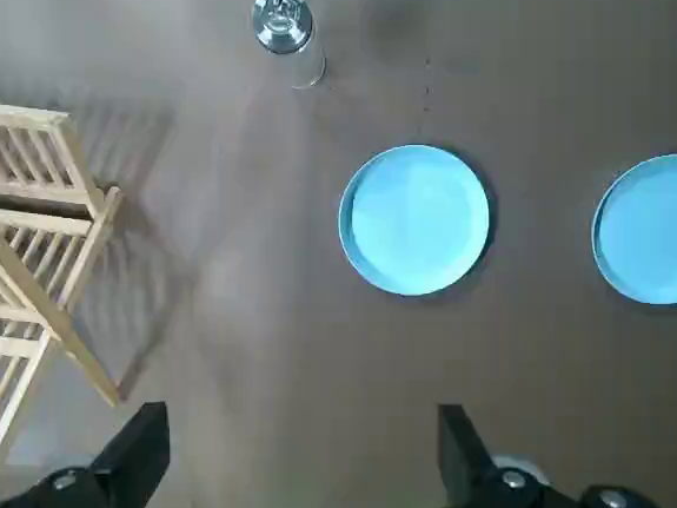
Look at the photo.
Q1. Work out which of the surface at column 654, row 97 and the surface at column 146, row 413 is closer to the camera. Reply in plain English.
A1. Between the surface at column 654, row 97 and the surface at column 146, row 413, the one closer to the camera is the surface at column 146, row 413.

Q2. Estimate how far from the lens the surface at column 290, row 6 is. Reply in plain English.
A2. The distance between the lens and the surface at column 290, row 6 is 38.4 centimetres.

Q3. The surface at column 390, row 107 is how far from the camera? Reply in plain English.
A3. In camera coordinates, the surface at column 390, row 107 has a depth of 55.7 centimetres.

Q4. Along the viewing direction, how far away is the surface at column 528, row 213? Reply in plain English.
A4. From where the picture was taken, the surface at column 528, row 213 is about 57.8 centimetres away.

Q5. Find the distance between the surface at column 95, row 398 and the camera. Reply in plain English.
A5. In this image, the depth of the surface at column 95, row 398 is roughly 62.6 centimetres.

